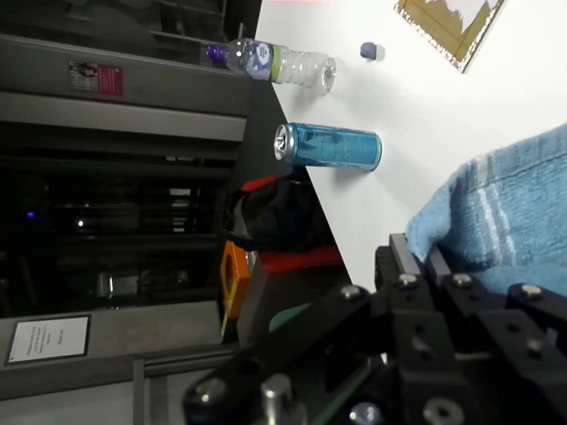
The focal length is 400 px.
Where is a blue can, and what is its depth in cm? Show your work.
Pixel: (335, 146)
Edges: (274, 143), (381, 150)
Size in pixels = √((381 − 274)² + (150 − 143)²) = 107 px
Real size ≈ 17.2 cm
Depth = focal length × real size / size in pixels = 400 × 17.2 / 107 = 64.3 cm
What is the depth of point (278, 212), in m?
1.143
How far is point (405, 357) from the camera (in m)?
0.086
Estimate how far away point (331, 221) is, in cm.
82.8
